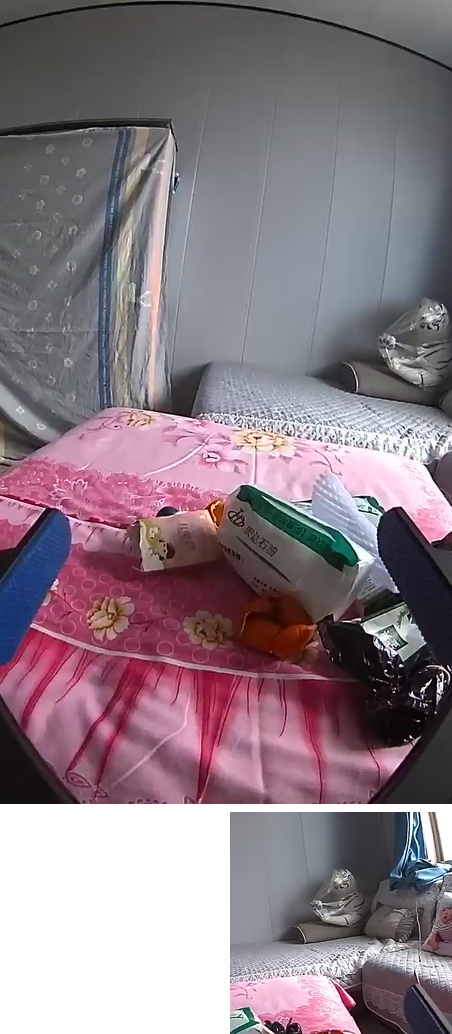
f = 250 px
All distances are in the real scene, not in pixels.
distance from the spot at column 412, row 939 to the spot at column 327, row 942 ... 2.2 ft
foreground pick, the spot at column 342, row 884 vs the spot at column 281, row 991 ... the spot at column 281, row 991
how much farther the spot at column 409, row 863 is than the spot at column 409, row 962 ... 2.4 ft
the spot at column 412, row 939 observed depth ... 5.8 ft
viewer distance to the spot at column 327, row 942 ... 6.6 ft
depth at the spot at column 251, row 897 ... 7.0 ft
